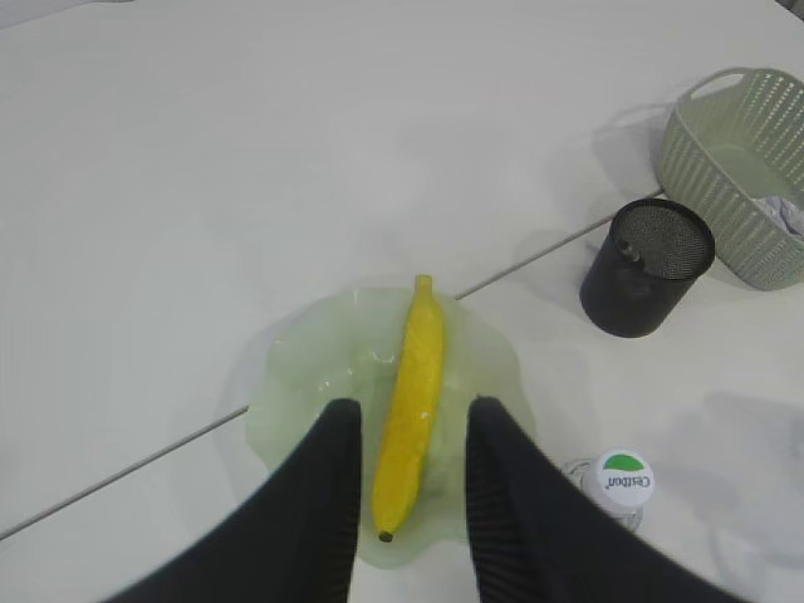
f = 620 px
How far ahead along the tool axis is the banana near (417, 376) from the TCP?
I'd say 34.1 centimetres.

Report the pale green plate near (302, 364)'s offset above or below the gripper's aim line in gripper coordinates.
You'd move 17.9 centimetres down.

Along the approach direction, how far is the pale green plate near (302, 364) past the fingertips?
Close to 35.5 centimetres.

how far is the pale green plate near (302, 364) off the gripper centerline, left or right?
About 8.9 centimetres left, I think.

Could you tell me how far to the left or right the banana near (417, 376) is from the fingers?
That's 0.8 centimetres right.

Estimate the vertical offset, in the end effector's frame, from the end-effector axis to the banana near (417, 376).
The gripper should go 18.2 centimetres down.

